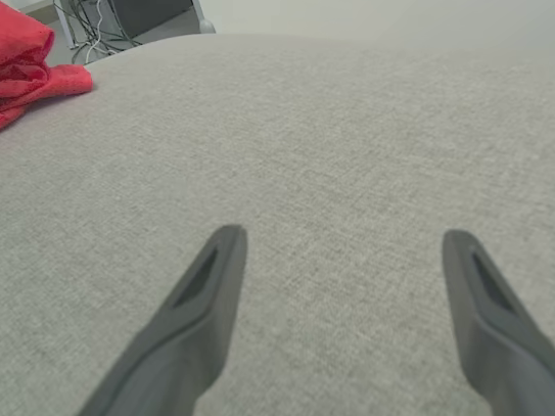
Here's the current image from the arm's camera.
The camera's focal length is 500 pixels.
Is the spot at pixel (476,28) more distant from the camera than 29 cm? -> yes
In this photo, does the spot at pixel (409,286) lie less than 20 cm from the point the shot was taken from? -> yes
Say how much deeper the spot at pixel (459,101) sits than the spot at pixel (291,233). Report lengths in cm. -> roughly 6.0 cm
What is the direct line distance between the spot at pixel (53,394) and the spot at pixel (168,63) (cm)? -> roughly 32.7 cm
In this image, which is closer: the spot at pixel (521,1) or the spot at pixel (168,63)? -> the spot at pixel (168,63)
